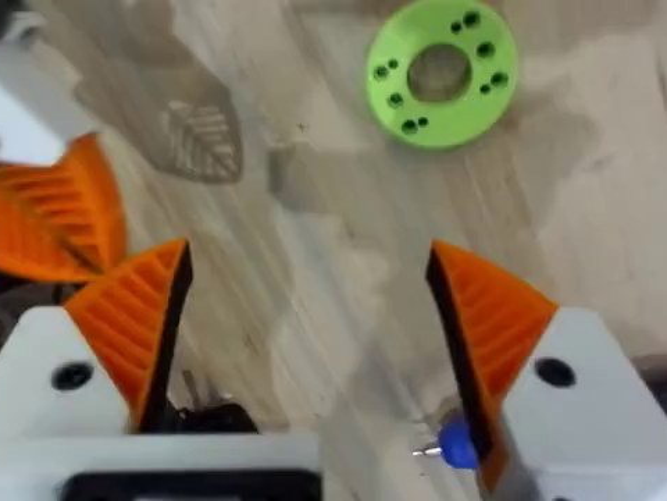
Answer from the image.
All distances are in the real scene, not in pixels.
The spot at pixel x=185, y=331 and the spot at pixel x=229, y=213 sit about 13 centimetres from each other.
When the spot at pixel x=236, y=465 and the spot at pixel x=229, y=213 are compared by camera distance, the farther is the spot at pixel x=229, y=213.
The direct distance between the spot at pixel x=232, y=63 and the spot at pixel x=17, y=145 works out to 18 centimetres.
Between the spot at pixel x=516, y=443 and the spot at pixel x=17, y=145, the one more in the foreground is the spot at pixel x=516, y=443.
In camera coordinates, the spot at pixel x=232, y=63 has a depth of 34 centimetres.
